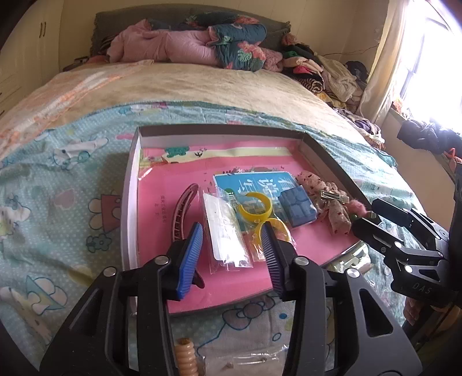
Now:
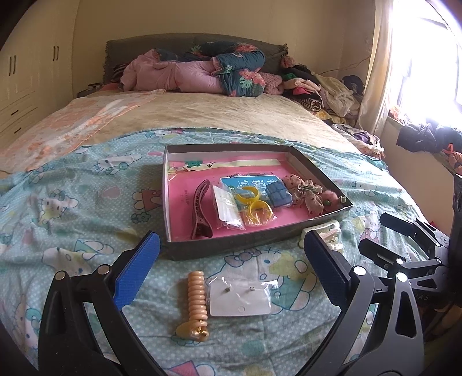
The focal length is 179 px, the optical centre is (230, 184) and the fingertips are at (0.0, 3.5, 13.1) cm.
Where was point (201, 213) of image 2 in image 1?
[183, 242]
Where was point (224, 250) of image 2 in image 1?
[221, 305]
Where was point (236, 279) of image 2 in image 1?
[240, 349]
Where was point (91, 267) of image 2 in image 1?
[45, 324]
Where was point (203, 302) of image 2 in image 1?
out of view
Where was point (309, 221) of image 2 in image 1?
[342, 254]
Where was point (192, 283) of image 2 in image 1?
[179, 361]
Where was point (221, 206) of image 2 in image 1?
[216, 231]
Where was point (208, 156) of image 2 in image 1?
[198, 140]
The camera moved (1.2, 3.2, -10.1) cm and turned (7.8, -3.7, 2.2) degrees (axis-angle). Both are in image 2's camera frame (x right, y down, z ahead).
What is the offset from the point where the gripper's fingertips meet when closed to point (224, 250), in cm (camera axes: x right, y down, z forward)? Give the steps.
In image 1: (221, 305)
Lens distortion: too large to triangulate
Depth ~ 19.9 cm
Right of the camera ~ -0.7 cm
Down from the camera ~ 7.7 cm
From the fingertips = (right, down, depth) - fingertips = (-0.7, 7.7, 19.9) - (0.0, 3.5, 13.1) = (-0.7, 4.2, 6.8) cm
Between the fingers? no
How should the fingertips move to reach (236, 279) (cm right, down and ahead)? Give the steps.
In image 1: (240, 349)
Lens distortion: too large to triangulate
Depth ~ 17.4 cm
Right of the camera ~ 0.6 cm
Down from the camera ~ 10.4 cm
From the fingertips = (right, down, depth) - fingertips = (0.6, 10.4, 17.4) - (0.0, 3.5, 13.1) = (0.6, 6.9, 4.3) cm
Between the fingers? no
